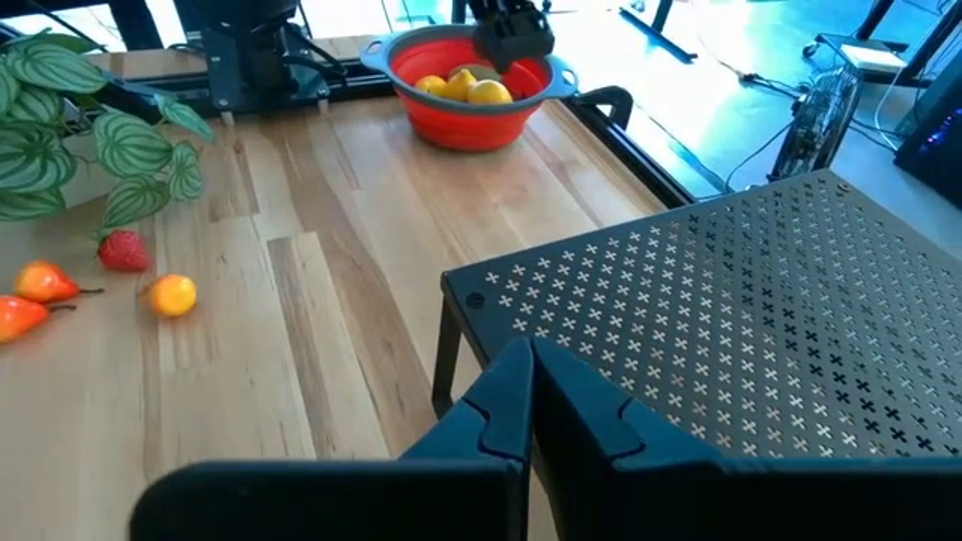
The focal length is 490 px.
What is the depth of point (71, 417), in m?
0.321
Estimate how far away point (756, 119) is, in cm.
266.2
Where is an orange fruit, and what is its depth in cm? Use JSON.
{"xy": [172, 290], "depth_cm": 37.1}
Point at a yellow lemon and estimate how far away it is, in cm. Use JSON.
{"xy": [489, 92], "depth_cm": 52.8}
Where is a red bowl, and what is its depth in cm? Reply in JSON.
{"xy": [462, 126], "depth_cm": 52.1}
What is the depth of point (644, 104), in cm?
265.0
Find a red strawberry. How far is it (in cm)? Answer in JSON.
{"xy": [122, 253], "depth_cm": 39.5}
